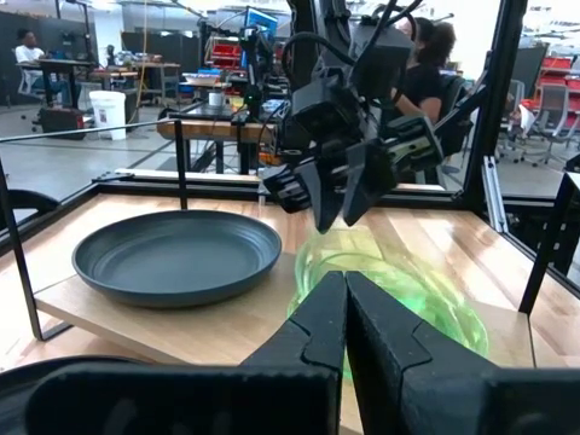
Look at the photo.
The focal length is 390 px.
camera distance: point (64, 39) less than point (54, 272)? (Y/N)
N
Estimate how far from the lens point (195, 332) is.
32.1 centimeters
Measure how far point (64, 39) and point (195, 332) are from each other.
536.8 centimeters
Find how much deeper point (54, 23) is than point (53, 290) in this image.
419.7 centimeters
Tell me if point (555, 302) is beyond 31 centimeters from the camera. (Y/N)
Y
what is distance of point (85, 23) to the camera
451.8 centimeters
